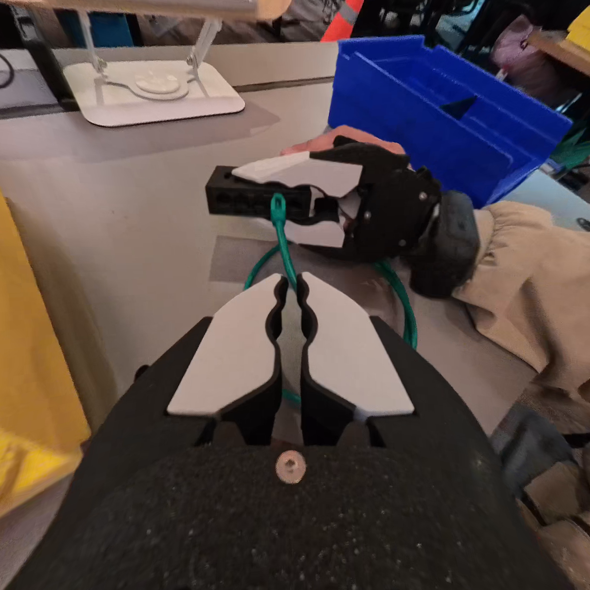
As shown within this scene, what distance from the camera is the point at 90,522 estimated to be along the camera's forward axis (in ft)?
0.142

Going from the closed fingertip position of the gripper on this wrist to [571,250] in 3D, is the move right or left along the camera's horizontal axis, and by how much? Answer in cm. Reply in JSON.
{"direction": "right", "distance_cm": 26.0}

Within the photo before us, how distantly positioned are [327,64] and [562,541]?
2.679 feet

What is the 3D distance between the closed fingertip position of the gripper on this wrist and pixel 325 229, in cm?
9.2

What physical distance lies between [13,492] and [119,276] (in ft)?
0.528

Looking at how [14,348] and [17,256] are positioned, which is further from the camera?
[17,256]

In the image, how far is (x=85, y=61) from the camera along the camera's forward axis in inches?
15.22

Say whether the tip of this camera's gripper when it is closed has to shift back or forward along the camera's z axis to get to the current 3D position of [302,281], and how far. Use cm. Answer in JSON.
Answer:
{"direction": "back", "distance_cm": 2.7}

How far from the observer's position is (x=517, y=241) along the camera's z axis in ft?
0.757

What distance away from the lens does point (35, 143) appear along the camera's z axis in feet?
0.948

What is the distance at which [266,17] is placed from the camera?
0.307 meters

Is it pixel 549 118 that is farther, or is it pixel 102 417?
pixel 549 118

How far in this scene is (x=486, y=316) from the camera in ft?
0.827

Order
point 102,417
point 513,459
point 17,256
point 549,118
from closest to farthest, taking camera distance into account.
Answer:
point 102,417
point 17,256
point 513,459
point 549,118

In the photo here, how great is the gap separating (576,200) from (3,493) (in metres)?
0.770

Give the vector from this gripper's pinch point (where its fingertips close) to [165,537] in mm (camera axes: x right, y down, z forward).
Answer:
(-20, 50, -102)

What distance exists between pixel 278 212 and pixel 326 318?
0.119 metres

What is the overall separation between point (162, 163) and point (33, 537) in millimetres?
347

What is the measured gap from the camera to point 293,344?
0.742ft

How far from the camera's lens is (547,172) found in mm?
1163

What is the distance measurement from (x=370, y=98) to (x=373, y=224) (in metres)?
0.251

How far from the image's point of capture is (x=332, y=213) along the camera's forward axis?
22.0 centimetres

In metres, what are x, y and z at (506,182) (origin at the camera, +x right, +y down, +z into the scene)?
(0.274, -0.145, 0.320)

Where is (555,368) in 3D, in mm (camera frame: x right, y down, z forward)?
(264, 75, 251)

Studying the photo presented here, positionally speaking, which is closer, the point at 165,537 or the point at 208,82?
the point at 165,537

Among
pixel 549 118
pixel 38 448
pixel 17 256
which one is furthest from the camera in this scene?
pixel 549 118

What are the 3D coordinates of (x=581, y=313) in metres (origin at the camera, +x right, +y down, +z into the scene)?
(0.266, 0.018, 0.230)
